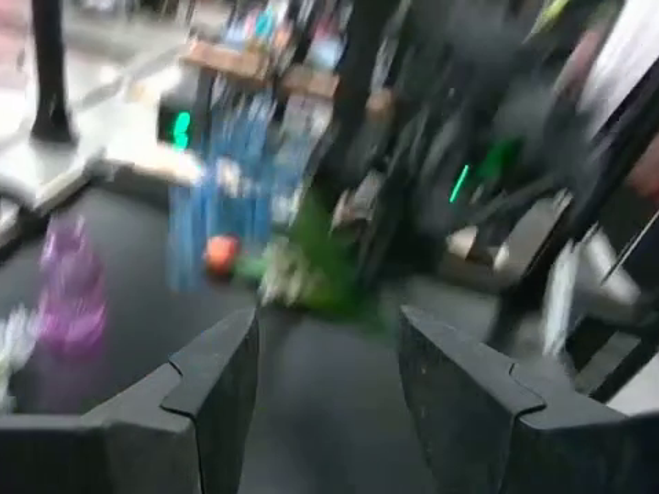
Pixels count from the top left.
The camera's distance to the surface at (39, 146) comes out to 2400 millimeters.
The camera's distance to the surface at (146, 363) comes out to 436 millimeters.
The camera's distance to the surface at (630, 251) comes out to 2806 millimeters.
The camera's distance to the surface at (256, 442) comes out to 402 millimeters.
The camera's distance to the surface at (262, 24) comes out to 1937 millimeters.
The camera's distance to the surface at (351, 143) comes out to 632 millimeters.
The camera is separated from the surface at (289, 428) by 422 millimeters.
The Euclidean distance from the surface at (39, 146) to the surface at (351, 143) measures 2480 millimeters.
